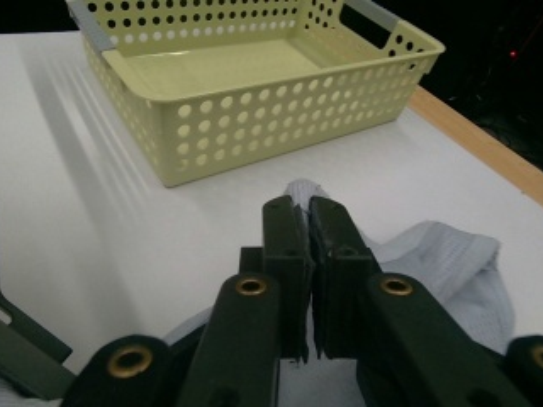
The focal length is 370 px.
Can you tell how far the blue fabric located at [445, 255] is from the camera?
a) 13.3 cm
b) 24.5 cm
b)
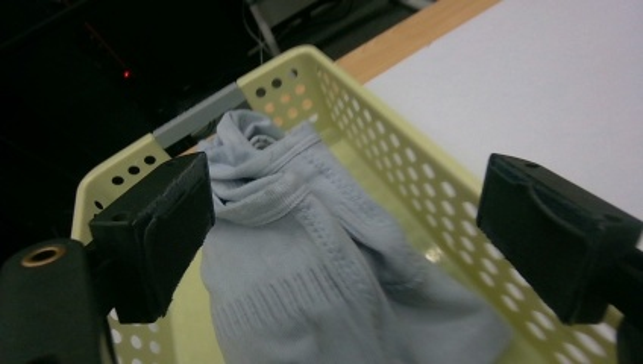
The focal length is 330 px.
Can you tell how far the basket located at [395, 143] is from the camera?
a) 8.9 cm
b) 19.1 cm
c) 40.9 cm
b)
